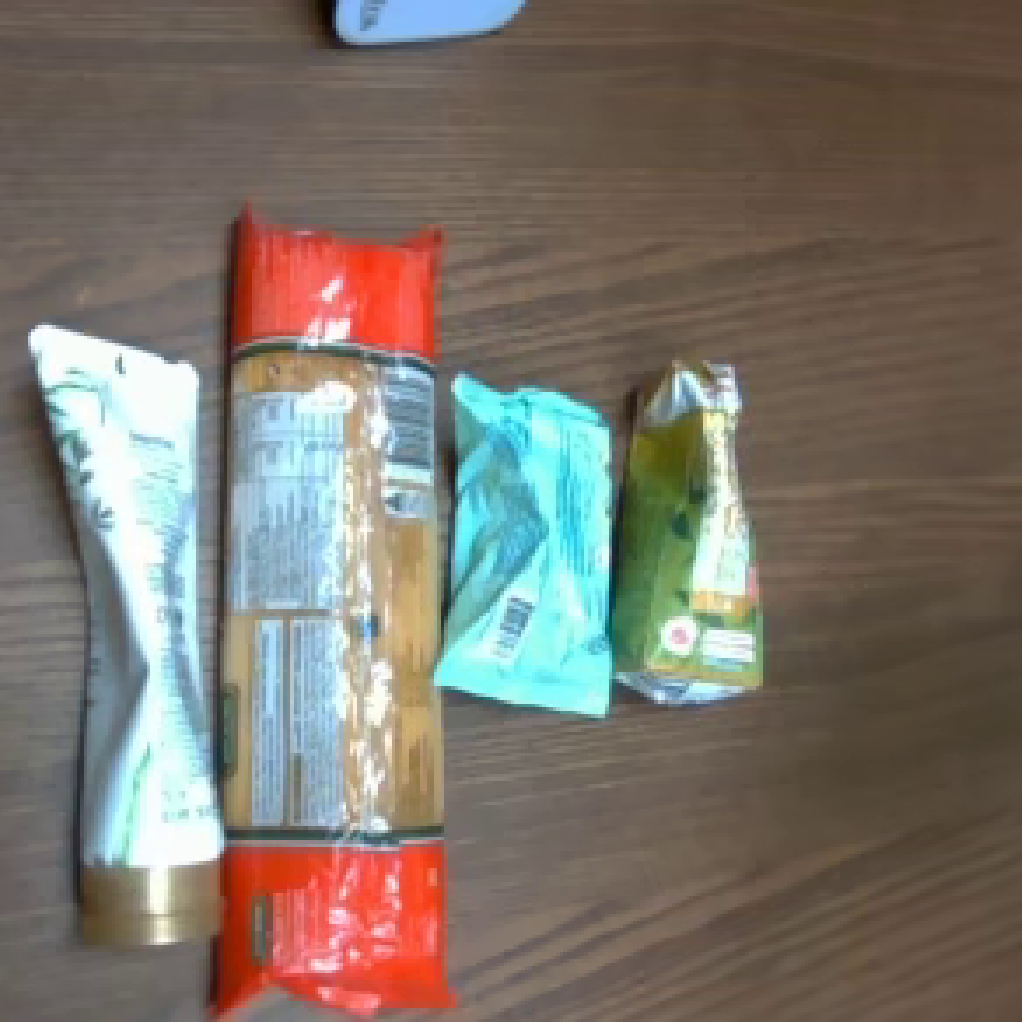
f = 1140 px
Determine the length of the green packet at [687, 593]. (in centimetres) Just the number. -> 14
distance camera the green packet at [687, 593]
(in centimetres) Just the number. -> 45
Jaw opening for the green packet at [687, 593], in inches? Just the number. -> 2
